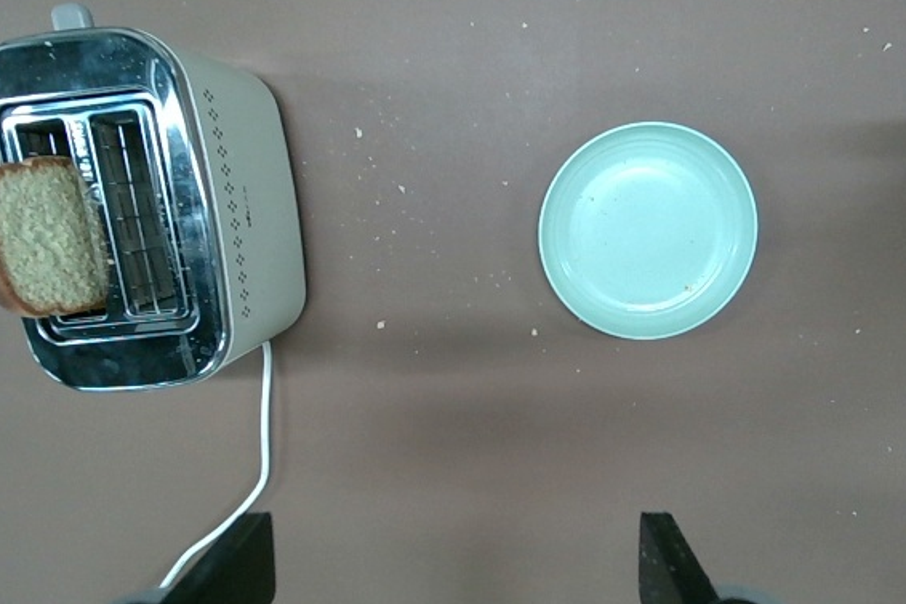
which way vertically in the image should the gripper go to back away from the bread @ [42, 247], down or up?
A) up B) down
Answer: B
Is the gripper situated to the left of the toaster?
A) Yes B) No
Answer: B
Is the tool center point of the end effector to the left of the bread?
A) No B) Yes
Answer: A
When the bread is moved to the toaster, is the motion up or down in the image?
A) up B) down
Answer: A
